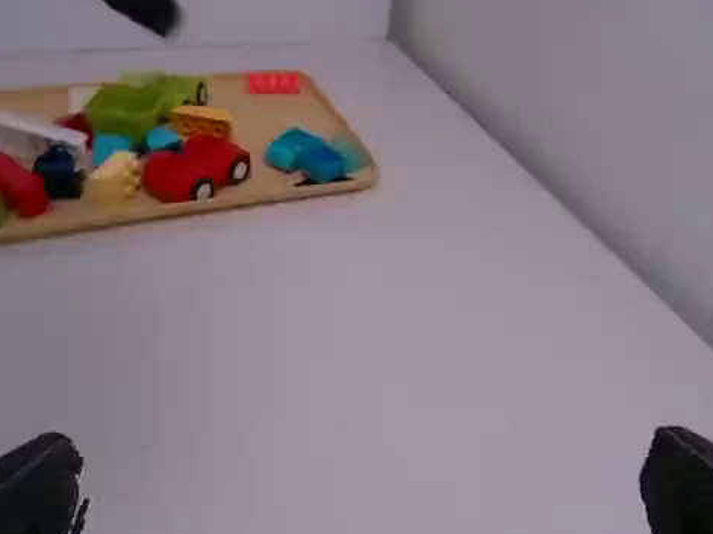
If a robot wrongly reported which side of the red block at pixel [23, 189] the red car at pixel [212, 164] is on, what did it report, right or left?
left
To get the red block at pixel [23, 189] out of the picture by the shortest sideways route, do I slide it right or left?
left
If the red car at pixel [212, 164] gets towed away from the middle of the image, which side goes first, right or left?
left
